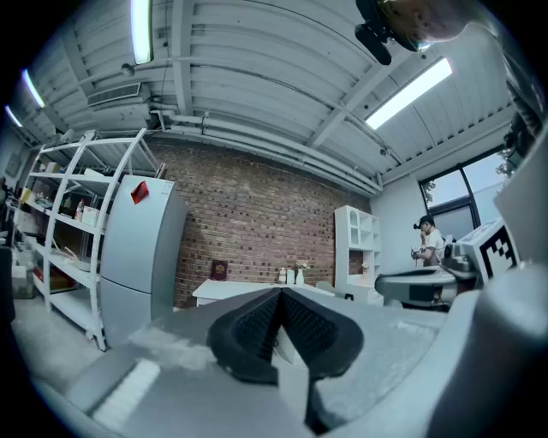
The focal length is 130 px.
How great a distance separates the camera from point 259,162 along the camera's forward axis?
1.816 m

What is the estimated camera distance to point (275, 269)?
1.575 meters

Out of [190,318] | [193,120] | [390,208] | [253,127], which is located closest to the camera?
[190,318]

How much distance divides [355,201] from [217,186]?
2592 mm

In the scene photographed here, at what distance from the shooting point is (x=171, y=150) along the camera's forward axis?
4.467 feet

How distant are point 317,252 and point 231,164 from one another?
5.811ft

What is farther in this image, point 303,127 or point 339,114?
point 303,127

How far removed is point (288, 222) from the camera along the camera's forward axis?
1.784 metres

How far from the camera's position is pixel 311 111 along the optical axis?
1382 millimetres

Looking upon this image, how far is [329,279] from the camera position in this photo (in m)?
1.838

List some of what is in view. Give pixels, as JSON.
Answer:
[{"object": "ribbed metal ceiling", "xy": [256, 76]}]

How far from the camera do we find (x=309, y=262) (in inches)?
69.98

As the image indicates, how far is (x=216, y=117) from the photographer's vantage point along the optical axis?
144.4 centimetres

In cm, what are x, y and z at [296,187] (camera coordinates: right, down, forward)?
(28.8, -54.8, 196.3)

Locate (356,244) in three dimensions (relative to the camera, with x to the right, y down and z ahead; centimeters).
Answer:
(118.8, 32.6, 177.5)

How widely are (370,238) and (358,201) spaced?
918 millimetres

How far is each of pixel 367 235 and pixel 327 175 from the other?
4.158ft

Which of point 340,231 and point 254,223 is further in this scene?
point 340,231
